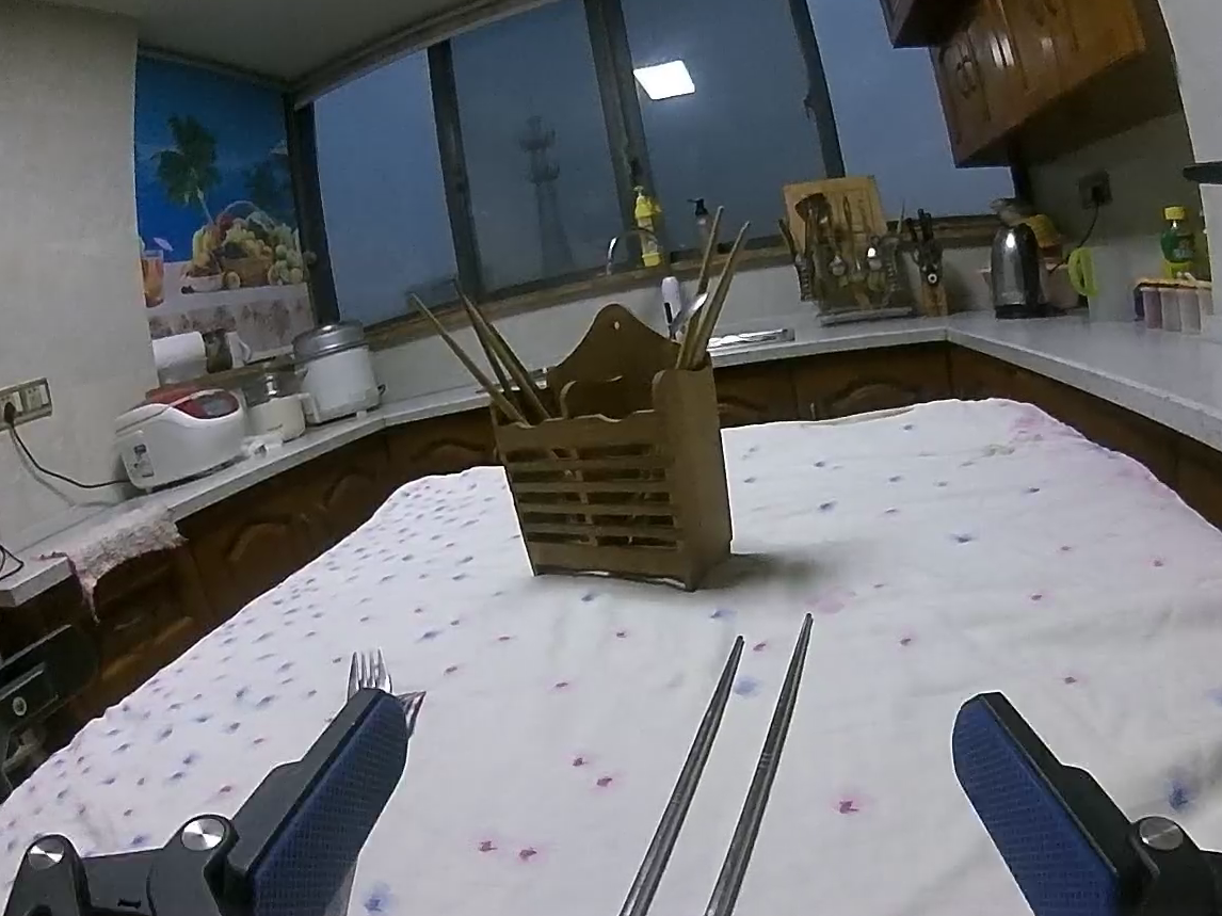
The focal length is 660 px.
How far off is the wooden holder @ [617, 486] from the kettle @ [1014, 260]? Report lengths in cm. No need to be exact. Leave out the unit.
132
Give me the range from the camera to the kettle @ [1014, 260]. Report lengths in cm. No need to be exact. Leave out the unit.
130
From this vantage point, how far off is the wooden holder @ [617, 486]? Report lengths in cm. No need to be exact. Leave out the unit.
43
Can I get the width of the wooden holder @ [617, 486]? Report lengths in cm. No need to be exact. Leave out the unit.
16
